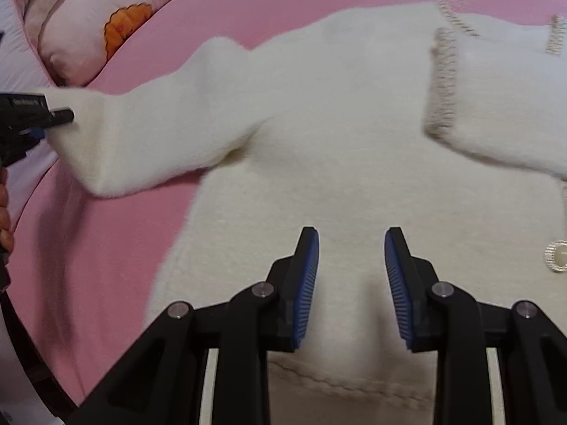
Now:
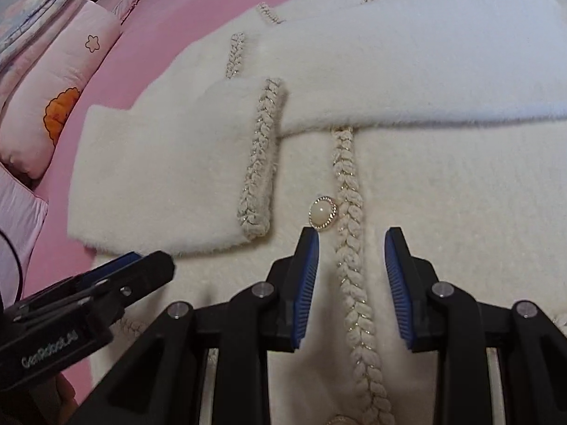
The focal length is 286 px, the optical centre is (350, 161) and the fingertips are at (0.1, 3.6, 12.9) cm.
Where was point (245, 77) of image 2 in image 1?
[460, 81]
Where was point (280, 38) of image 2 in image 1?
[486, 53]
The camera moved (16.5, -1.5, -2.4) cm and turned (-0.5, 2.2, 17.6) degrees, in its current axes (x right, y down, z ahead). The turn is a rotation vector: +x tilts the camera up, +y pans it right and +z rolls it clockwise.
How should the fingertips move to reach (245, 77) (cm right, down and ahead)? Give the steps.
Same point in image 1: (460, 81)
Lens distortion: too large to triangulate
Depth ≈ 25.0 cm
Right of the camera ≈ -10.0 cm
Down from the camera ≈ -7.9 cm
From the fingertips = (right, down, depth) - fingertips = (-10.0, -7.9, 25.0) - (0.1, 3.6, 12.9) = (-10.1, -11.5, 12.1) cm
Between the fingers? no
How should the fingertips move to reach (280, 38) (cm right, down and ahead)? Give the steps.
Same point in image 1: (486, 53)
Lens distortion: too large to triangulate
Depth ≈ 28.1 cm
Right of the camera ≈ -7.6 cm
Down from the camera ≈ -13.2 cm
From the fingertips = (right, down, depth) - fingertips = (-7.6, -13.2, 28.1) - (0.1, 3.6, 12.9) = (-7.7, -16.8, 15.2) cm
Between the fingers? no
